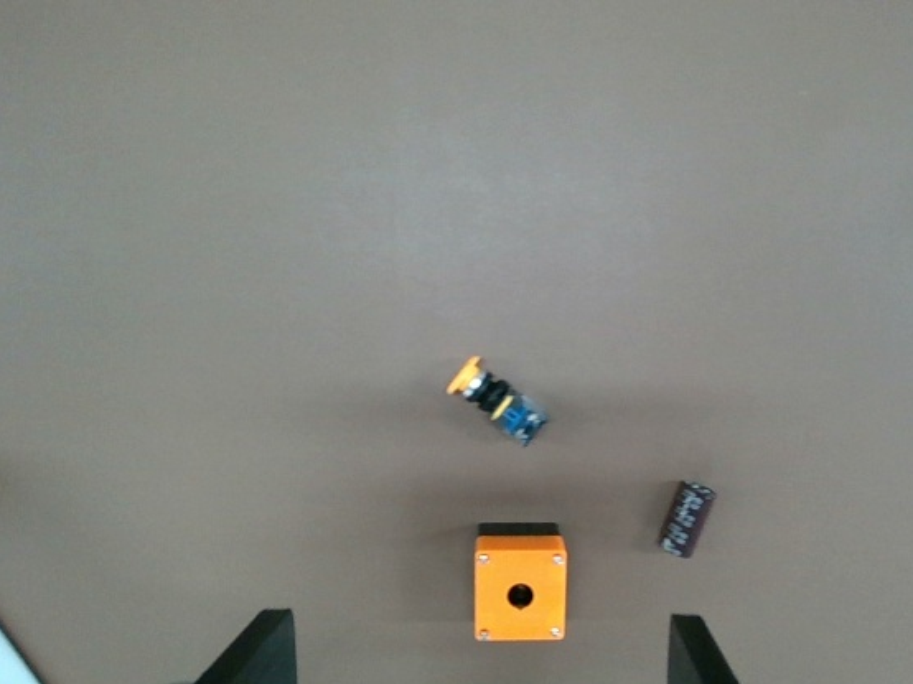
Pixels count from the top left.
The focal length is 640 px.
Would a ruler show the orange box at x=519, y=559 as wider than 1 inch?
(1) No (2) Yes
(2) Yes

